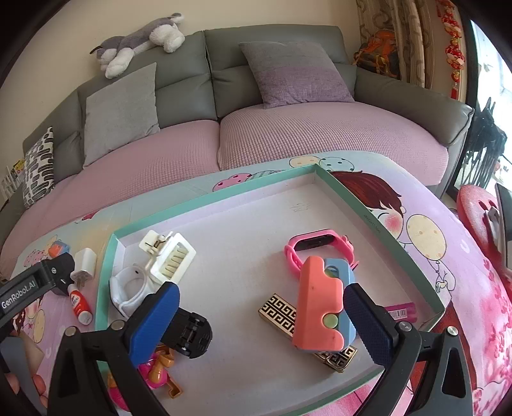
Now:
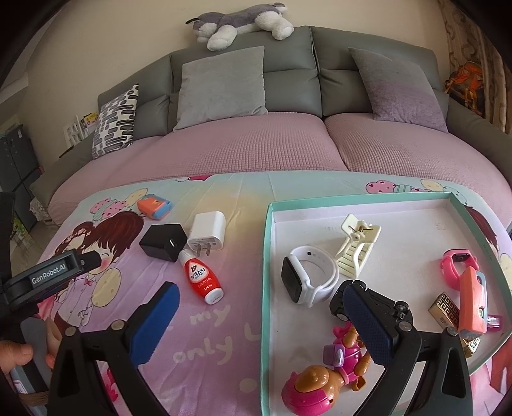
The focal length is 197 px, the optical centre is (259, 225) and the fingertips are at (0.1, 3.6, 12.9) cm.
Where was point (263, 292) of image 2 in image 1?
[97, 312]
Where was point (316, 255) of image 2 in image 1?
[140, 272]
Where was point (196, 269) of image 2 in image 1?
[74, 298]
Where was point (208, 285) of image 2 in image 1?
[78, 309]
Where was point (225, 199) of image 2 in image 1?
[98, 233]
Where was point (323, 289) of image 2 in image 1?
[128, 304]
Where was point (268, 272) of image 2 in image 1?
[105, 294]
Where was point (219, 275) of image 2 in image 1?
[89, 300]
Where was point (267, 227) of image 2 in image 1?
[107, 255]
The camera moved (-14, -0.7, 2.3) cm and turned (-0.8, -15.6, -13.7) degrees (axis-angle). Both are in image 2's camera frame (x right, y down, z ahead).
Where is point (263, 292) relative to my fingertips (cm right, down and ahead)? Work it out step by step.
Match in image 1: (97, 312)
Lens distortion: too large to triangulate
Depth ≈ 15.2 cm
Right of the camera ≈ 0.4 cm
Down from the camera ≈ 5.3 cm
From the fingertips = (right, down, depth) - fingertips = (0.4, 5.3, 15.2) - (0.1, 3.6, 12.9) = (0.3, 1.7, 2.3) cm
Is that point where the fingertips would close? no
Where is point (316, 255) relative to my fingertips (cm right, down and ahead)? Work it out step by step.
Match in image 1: (140, 272)
Lens distortion: too large to triangulate
Depth ≈ 18.8 cm
Right of the camera ≈ 5.7 cm
Down from the camera ≈ 2.9 cm
From the fingertips = (right, down, depth) - fingertips = (5.7, 2.9, 18.8) - (0.1, 3.6, 12.9) = (5.6, -0.7, 5.9) cm
Is that point where the fingertips would close? no
